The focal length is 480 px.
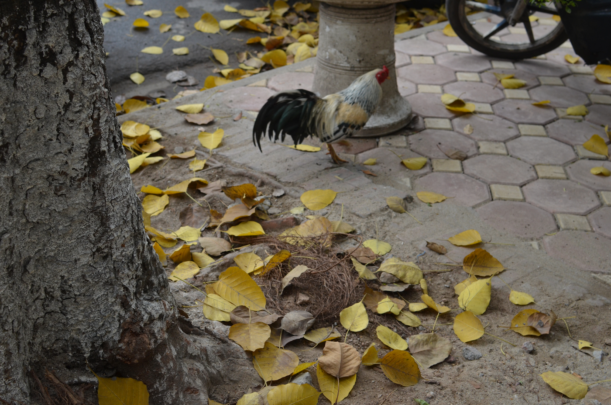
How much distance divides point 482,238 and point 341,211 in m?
0.65

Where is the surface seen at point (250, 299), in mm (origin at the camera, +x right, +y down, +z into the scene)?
(-175, 309, 1529)

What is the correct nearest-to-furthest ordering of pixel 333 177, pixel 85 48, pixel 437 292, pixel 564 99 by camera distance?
pixel 85 48
pixel 437 292
pixel 333 177
pixel 564 99

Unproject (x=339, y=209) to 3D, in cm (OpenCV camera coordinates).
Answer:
(16, 4, 228)

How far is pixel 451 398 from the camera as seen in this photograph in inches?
53.9

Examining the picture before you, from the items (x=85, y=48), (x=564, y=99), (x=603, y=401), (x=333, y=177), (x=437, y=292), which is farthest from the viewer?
(x=564, y=99)

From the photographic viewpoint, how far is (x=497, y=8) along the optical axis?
13.3 feet

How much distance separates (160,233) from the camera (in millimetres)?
2051

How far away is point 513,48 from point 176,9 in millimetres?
3167

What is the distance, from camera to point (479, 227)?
7.41ft

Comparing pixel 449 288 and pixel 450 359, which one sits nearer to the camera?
pixel 450 359

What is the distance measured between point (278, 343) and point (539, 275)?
1164 millimetres

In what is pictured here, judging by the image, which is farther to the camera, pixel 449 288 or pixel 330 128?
pixel 330 128

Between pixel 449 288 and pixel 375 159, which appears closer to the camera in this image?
pixel 449 288

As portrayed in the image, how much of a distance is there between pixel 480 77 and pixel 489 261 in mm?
2280

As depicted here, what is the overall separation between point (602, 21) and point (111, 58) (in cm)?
370

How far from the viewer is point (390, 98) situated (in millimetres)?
3094

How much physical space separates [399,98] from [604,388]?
6.97ft

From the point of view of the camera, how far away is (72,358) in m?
1.05

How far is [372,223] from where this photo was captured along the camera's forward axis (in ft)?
7.18

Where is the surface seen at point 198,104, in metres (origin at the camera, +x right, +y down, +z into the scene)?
(-0.72, -0.66, 3.24)

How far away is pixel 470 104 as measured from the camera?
3.38 m

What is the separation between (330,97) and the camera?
278 cm
